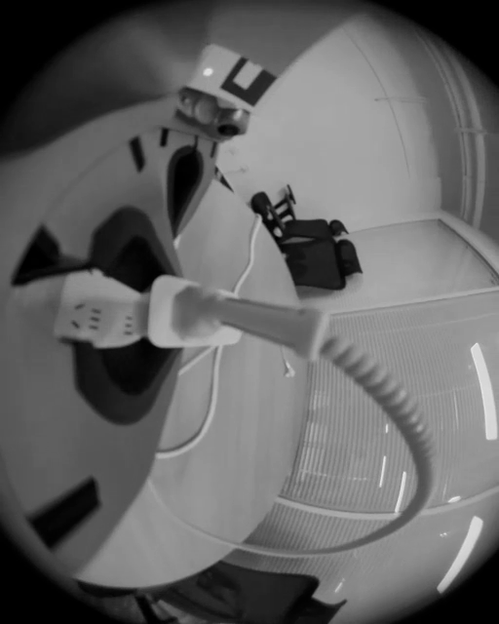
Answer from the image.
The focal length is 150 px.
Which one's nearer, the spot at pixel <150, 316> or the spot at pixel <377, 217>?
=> The spot at pixel <150, 316>.
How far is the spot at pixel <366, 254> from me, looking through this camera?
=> 1060 mm.
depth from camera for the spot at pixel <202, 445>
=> 167 mm.
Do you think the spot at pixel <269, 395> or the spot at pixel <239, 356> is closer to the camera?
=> The spot at pixel <239, 356>.
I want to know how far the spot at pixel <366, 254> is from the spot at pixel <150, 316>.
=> 1545 mm.
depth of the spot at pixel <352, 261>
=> 953 mm.
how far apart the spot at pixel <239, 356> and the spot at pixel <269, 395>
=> 172 mm.
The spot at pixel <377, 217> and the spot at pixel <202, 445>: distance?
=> 2194 mm.
